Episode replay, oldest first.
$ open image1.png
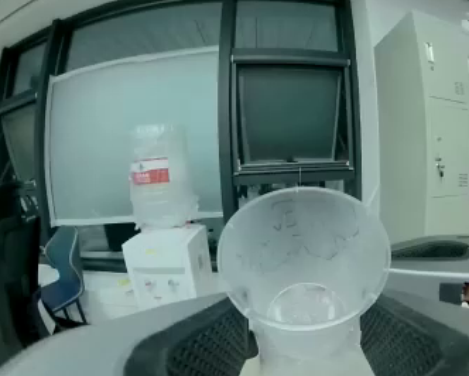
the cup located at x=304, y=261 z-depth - 0.4 feet
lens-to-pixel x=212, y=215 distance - 5.1 feet
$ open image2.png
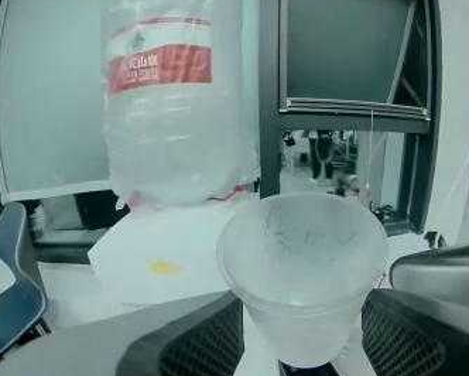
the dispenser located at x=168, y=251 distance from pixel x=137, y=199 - 0.4 feet
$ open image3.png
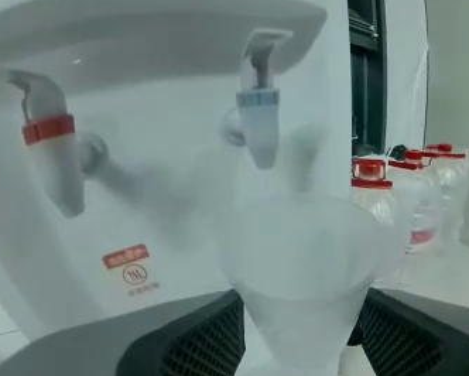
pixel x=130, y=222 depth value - 0.5 feet
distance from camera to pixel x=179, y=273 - 0.6 feet
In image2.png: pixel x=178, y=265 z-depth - 1.1 feet
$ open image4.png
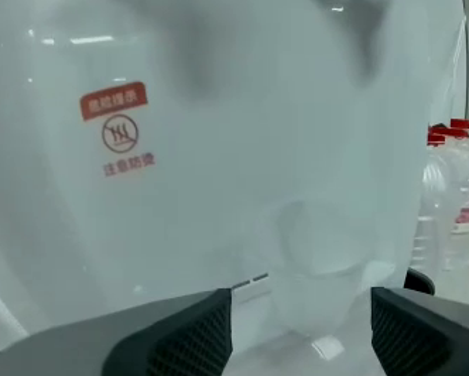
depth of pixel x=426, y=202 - 1.1 feet
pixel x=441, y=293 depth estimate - 1.3 feet
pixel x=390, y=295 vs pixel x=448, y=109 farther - pixel x=448, y=109
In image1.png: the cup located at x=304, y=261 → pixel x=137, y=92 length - 6.0 feet
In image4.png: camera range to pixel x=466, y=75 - 1.7 feet
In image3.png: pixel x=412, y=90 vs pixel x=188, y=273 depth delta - 2.0 feet
